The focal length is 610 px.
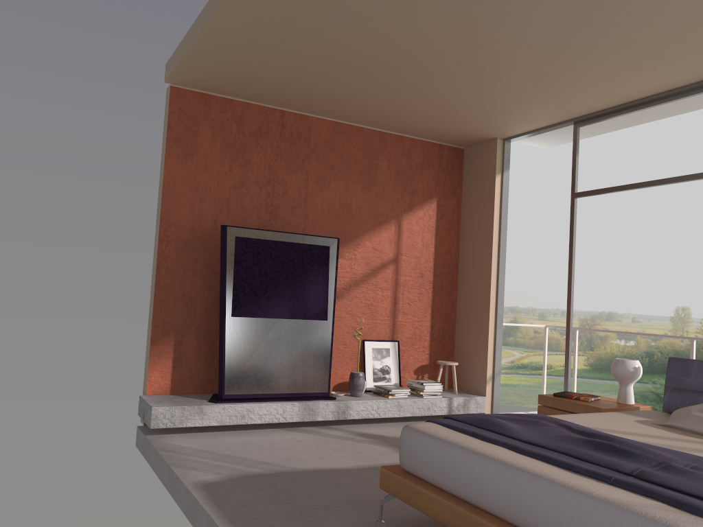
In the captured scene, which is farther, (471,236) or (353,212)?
(471,236)

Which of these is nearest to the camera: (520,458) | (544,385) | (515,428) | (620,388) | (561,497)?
(561,497)

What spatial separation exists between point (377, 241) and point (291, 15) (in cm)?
303

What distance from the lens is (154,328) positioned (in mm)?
5570

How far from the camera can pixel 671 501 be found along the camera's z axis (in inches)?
86.6

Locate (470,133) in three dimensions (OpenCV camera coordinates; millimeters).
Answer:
(1318, -1440, 6739)

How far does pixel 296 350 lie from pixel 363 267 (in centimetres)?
135

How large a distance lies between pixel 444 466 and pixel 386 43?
3054 millimetres

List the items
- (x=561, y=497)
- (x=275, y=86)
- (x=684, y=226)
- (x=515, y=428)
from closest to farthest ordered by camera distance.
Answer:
(x=561, y=497)
(x=515, y=428)
(x=275, y=86)
(x=684, y=226)

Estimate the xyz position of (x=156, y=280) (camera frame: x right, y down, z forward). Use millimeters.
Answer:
(-1787, 154, 5590)

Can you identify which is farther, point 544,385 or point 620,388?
point 544,385

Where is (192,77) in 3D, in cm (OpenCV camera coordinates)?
(-143, -168, 548)

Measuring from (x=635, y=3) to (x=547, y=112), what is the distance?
2142 millimetres

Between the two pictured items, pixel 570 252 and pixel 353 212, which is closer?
pixel 570 252

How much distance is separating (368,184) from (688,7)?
11.7ft

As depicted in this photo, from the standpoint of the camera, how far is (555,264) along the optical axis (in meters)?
22.9

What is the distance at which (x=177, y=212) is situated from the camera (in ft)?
18.7

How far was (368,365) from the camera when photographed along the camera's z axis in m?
6.57

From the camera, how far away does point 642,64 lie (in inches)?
183

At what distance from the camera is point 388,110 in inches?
241

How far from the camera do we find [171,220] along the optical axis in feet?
18.6

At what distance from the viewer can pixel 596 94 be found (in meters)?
5.32

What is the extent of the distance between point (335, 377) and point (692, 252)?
20.0 m
